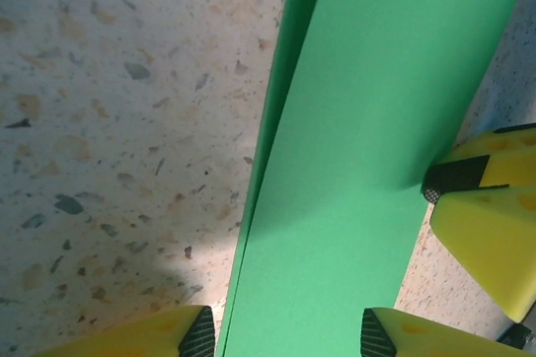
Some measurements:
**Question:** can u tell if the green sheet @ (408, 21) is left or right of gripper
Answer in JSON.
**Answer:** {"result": "right"}

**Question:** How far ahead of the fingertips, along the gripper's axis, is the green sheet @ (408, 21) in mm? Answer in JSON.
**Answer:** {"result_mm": 49}

